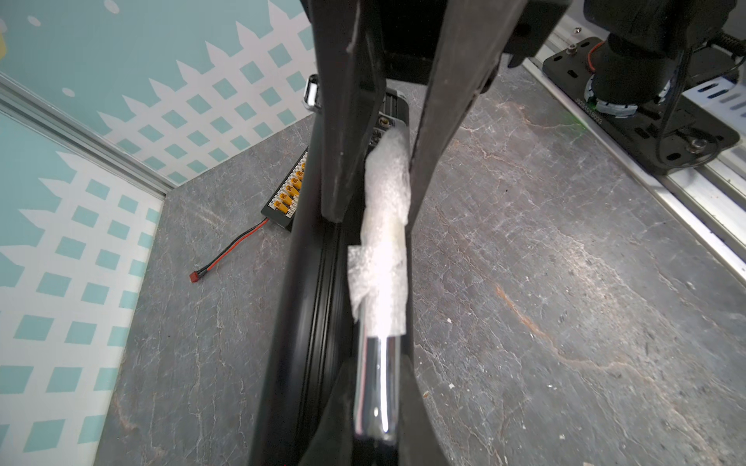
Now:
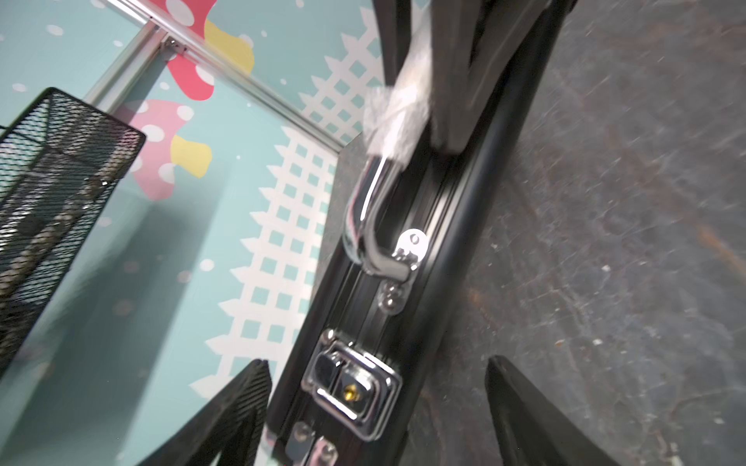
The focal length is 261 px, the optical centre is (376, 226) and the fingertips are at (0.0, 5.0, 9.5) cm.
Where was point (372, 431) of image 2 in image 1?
out of view
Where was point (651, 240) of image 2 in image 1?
[472, 295]
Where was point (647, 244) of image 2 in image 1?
[470, 298]
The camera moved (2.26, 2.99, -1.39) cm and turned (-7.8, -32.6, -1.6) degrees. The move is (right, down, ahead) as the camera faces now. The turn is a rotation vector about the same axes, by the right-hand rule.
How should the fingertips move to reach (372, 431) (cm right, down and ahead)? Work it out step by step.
In image 1: out of view, so can't triangulate
Depth by eye ≈ 10.7 cm
Right of the camera ≈ -0.2 cm
Down from the camera ≈ 7.9 cm
Offset = (right, down, depth) - fingertips = (-0.2, 7.9, 10.7) - (0.0, 5.0, 9.5) = (-0.2, 2.9, 1.2) cm
Between the fingers? no
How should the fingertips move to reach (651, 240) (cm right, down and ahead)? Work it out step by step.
In image 1: (472, 295)
Lens distortion: small
Corrected for the turn = (472, 295) rotated by (7.8, 32.6, 1.6) degrees = (706, 290)
Shift in x = 706 - 651 = 55 px
Pixels from centre = 706 - 376 = 330 px
Depth = (focal length · move right - pixels from centre · move ahead) / shift = (261 · 2.26 - 330 · (-1.39)) / 55 = (589.86 - (-458.7)) / 55 = 1048.56 / 55 = 19.1 cm
Right of the camera = (x - centre x) · depth / focal length = (651 - 376) · 19.1 / 261 = 20.1 cm
Down from the camera = (y - centre y) · depth / focal length = (240 - 226) · 19.1 / 261 = 1.0 cm
Offset = (right, down, depth) - fingertips = (20.1, 1.0, 19.1) - (0.0, 5.0, 9.5) = (20.1, -4.0, 9.6) cm
Between the fingers? no
